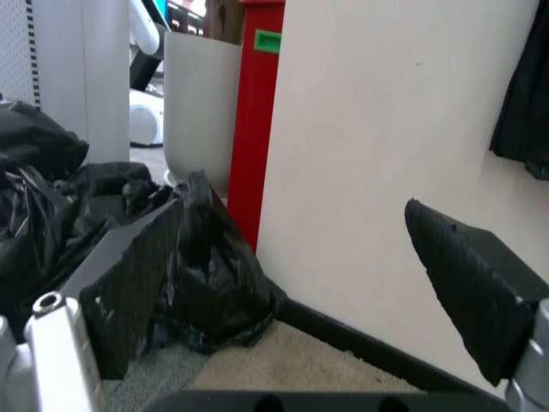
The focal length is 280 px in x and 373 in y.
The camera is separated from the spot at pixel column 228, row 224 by 630 mm.
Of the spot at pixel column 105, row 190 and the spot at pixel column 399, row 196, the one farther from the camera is the spot at pixel column 105, row 190.
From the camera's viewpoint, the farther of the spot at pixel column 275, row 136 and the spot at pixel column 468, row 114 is the spot at pixel column 275, row 136.
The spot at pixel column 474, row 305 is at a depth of 88 mm.
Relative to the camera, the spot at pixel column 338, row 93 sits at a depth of 570 mm.
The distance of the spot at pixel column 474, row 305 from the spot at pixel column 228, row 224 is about 567 mm.
